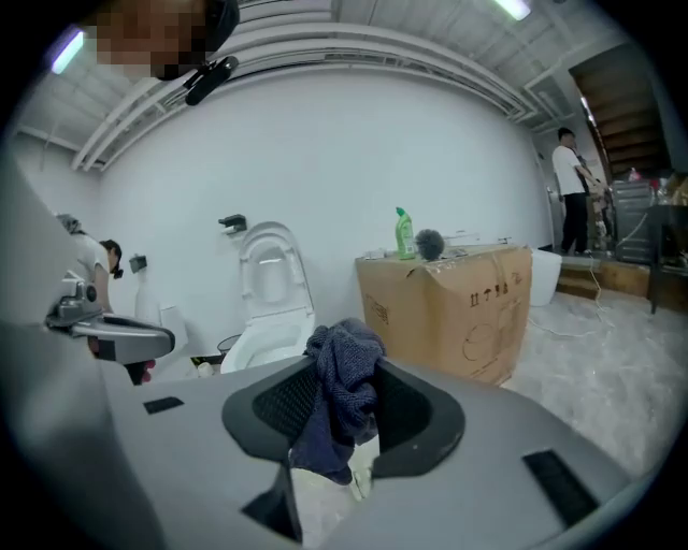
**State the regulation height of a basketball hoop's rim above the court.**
10 feet (about 3.05 metres).

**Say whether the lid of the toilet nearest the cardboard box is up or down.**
The toilet lid is up.

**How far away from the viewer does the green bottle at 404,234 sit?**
664 mm

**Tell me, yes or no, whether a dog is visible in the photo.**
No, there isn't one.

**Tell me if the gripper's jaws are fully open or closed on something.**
The gripper is closed on something.

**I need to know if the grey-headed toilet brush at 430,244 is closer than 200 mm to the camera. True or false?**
False

